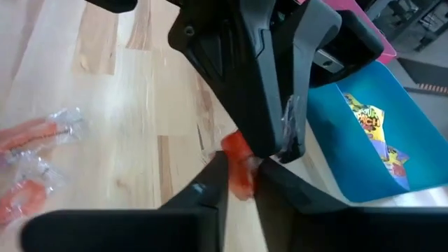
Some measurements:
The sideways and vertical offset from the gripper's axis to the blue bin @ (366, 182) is 5.3 inches to the right and 3.1 inches down.
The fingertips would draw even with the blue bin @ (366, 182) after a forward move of 3.9 inches.
